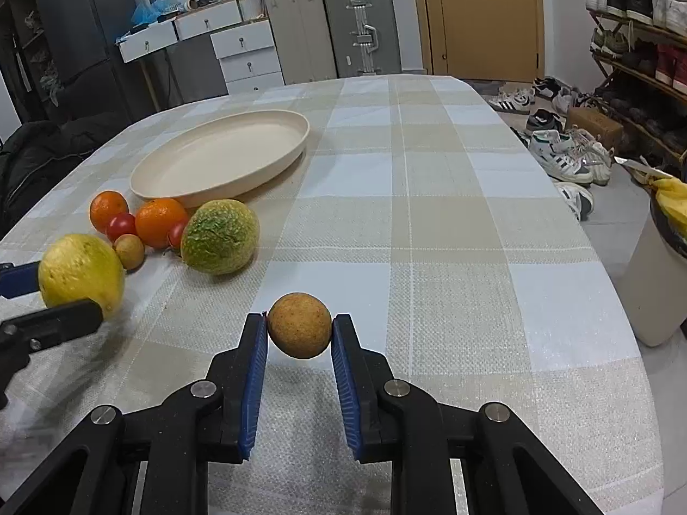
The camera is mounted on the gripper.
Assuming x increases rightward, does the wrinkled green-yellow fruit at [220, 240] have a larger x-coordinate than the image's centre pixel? No.
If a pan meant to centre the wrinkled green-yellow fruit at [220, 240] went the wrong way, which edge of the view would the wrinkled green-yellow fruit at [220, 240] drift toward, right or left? Left.
